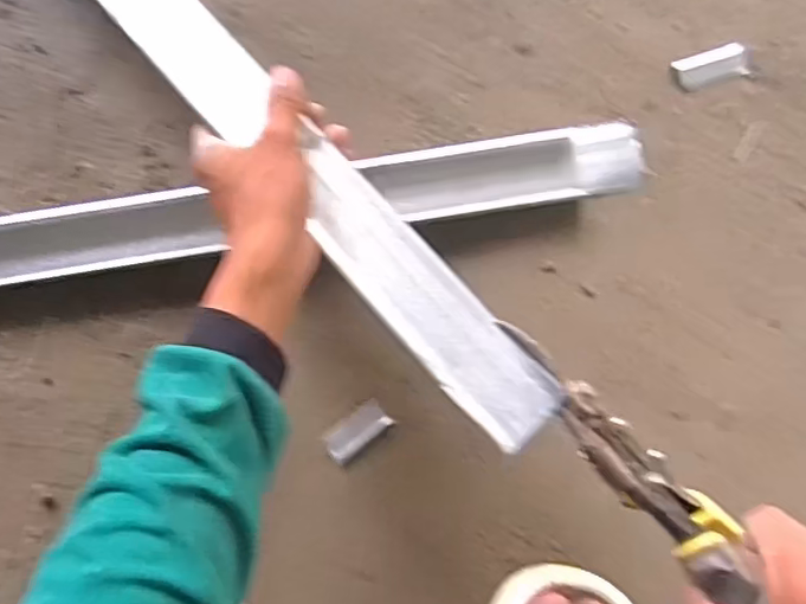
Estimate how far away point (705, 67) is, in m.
0.498
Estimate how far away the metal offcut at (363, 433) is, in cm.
48.5
